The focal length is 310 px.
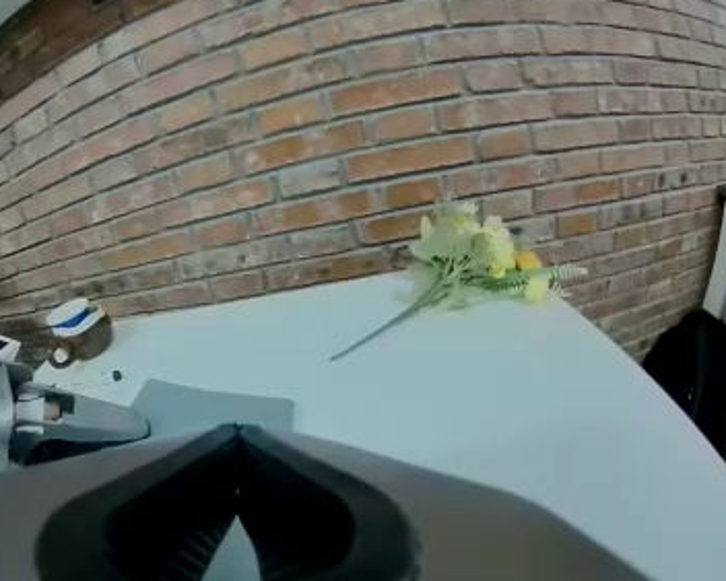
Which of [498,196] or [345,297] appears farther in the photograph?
[498,196]

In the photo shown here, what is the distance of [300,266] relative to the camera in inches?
23.83

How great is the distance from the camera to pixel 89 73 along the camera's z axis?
355mm

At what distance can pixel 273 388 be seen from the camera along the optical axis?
1.034 ft

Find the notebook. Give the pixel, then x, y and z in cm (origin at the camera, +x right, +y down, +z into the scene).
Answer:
[199, 413], at (-16.1, 13.2, 28.1)

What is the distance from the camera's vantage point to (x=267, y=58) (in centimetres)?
43.2

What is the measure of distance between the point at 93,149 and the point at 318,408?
63.0 centimetres

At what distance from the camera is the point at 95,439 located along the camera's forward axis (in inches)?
6.20

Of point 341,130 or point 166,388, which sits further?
point 341,130

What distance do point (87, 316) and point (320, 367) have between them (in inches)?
14.72

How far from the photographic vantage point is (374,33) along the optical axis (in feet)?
1.467

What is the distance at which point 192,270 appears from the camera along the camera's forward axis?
1.873 feet

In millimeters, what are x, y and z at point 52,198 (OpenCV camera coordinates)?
(-657, -207, 436)

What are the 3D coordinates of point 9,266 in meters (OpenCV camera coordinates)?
(-0.908, -0.055, 0.469)

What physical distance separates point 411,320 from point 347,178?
28.6cm

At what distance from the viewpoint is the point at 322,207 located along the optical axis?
0.560 metres

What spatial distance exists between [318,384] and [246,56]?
0.521 metres

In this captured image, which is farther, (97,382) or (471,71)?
(471,71)
